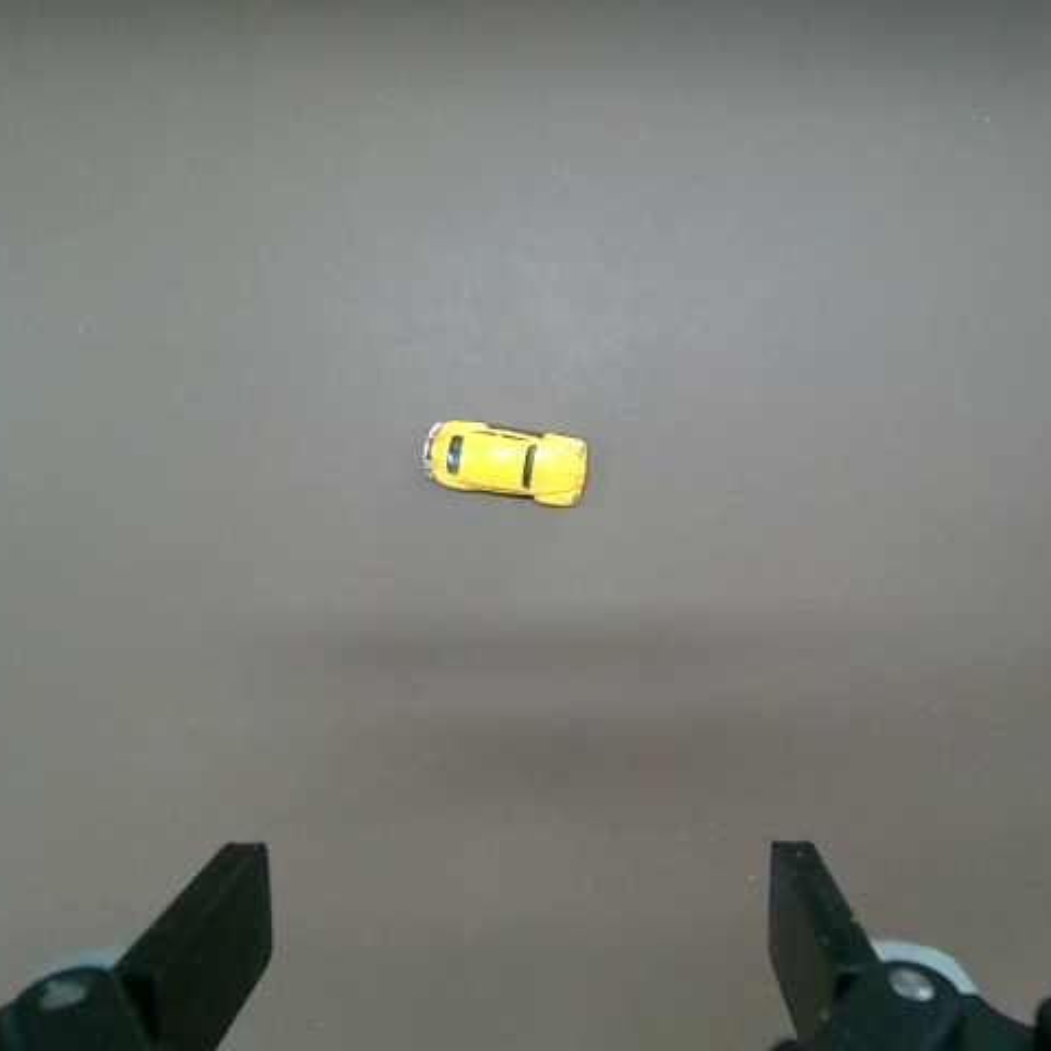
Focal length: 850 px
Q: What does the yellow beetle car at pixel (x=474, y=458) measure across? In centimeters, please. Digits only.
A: 4.4
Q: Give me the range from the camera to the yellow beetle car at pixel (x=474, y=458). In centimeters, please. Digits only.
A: 56.1
